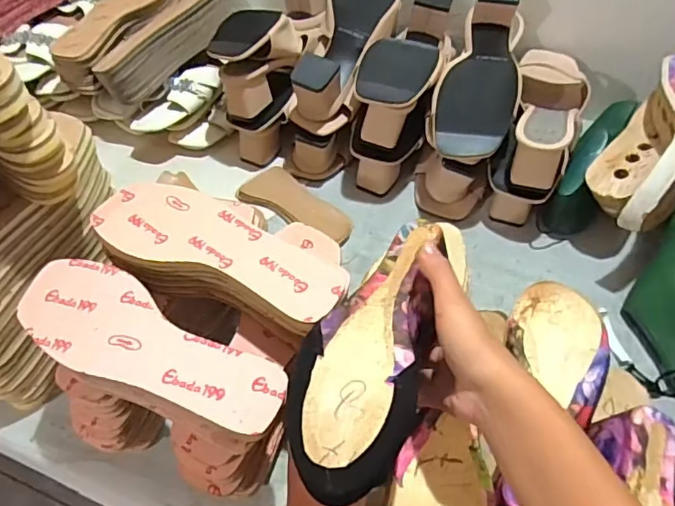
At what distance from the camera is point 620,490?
0.295m

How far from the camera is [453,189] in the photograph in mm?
726

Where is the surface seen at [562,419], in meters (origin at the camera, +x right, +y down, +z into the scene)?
(0.124, 0.092, 0.313)

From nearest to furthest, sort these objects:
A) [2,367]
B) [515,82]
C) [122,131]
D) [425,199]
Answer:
[2,367] < [515,82] < [425,199] < [122,131]

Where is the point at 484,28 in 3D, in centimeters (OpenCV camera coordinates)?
(18.4, -28.4, 70.6)

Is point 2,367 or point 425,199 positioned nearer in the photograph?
point 2,367

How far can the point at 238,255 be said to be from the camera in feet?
1.510

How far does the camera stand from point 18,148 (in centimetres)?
42.3

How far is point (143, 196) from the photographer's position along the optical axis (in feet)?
1.649

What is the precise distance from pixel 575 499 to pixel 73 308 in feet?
1.226

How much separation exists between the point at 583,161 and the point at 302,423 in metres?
0.511

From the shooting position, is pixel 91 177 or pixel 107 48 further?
pixel 107 48

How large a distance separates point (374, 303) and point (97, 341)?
0.700 ft

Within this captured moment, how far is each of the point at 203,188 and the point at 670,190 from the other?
1.814 ft

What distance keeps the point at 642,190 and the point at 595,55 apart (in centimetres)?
29.4

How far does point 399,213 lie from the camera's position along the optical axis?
729 millimetres

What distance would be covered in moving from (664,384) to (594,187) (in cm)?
21.6

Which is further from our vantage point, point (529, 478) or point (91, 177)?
point (91, 177)

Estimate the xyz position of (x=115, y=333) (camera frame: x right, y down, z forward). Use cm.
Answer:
(-17.2, 6.2, 41.3)

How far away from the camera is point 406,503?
0.414 metres

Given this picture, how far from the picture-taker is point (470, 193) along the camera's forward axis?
0.729 metres

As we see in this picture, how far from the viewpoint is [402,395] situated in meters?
0.335

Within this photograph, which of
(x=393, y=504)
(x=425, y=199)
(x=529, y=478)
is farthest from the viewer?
(x=425, y=199)
